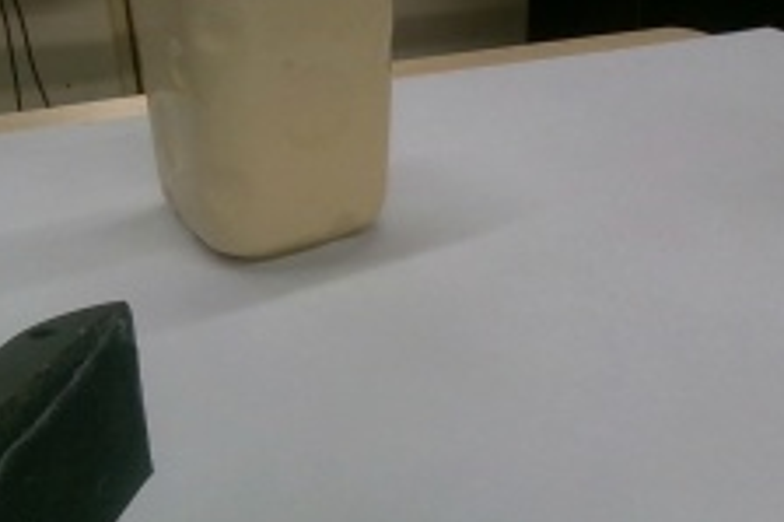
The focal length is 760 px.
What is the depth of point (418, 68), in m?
0.612
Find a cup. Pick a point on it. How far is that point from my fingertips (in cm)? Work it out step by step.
Where the fingertips would meet: at (486, 331), depth ~ 11.4 cm
Cup: at (264, 40), depth ~ 25.6 cm
Forward = object depth - fingertip depth = 25.6 - 11.4 = 14.2 cm
Right of the fingertips ~ -6.3 cm
Down from the fingertips ~ -8.9 cm
Straight-line distance = sqrt(forward**2 + right**2 + down**2) = sqrt(14.2**2 + (-6.3)**2 + (-8.9)**2) = 17.9 cm
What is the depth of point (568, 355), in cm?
26.4
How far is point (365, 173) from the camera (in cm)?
31.0
